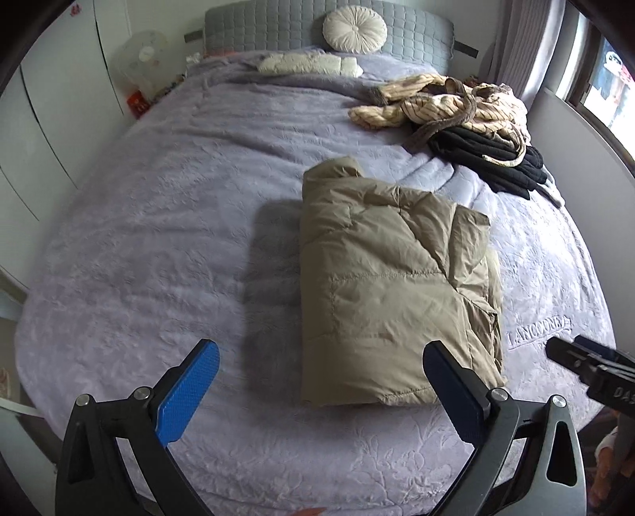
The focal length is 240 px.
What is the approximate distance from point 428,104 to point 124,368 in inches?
34.51

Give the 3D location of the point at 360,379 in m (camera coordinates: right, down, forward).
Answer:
(0.037, 0.102, 0.212)

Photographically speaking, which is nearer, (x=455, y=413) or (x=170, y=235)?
(x=455, y=413)

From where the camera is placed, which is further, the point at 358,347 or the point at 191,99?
the point at 191,99

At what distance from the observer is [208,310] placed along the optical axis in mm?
344

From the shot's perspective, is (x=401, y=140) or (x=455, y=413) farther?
(x=401, y=140)

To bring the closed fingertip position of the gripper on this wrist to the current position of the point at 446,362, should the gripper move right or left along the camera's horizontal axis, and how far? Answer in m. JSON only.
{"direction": "right", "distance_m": 0.053}

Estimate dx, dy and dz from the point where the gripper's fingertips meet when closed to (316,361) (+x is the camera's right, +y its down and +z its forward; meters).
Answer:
(-0.004, 0.059, 0.112)

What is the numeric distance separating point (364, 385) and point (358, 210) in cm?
21.6

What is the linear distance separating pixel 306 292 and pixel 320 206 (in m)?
0.125

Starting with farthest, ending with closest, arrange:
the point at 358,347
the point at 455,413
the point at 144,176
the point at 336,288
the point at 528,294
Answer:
1. the point at 144,176
2. the point at 528,294
3. the point at 336,288
4. the point at 358,347
5. the point at 455,413

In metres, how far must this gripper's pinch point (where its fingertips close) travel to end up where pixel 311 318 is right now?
0.138

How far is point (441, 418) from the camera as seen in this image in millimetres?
259

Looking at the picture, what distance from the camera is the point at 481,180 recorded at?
0.528 metres

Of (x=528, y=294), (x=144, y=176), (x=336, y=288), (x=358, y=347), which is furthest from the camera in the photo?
(x=144, y=176)

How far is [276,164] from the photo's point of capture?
20.62 inches

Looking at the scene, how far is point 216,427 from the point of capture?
0.822 ft

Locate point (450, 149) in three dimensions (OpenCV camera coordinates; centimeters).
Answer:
(34.6, -32.1, 53.1)

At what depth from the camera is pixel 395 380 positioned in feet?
0.686

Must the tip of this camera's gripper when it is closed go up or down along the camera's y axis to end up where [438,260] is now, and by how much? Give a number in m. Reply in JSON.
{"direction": "up", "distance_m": 0.046}

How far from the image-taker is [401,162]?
54.8cm

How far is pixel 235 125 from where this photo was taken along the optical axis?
24.98 inches

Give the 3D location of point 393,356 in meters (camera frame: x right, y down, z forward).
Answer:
(0.070, 0.083, 0.218)

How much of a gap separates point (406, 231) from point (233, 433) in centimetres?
34.0

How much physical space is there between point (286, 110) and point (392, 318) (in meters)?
0.774

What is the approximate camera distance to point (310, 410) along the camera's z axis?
0.274 meters

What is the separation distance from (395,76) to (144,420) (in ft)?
4.659
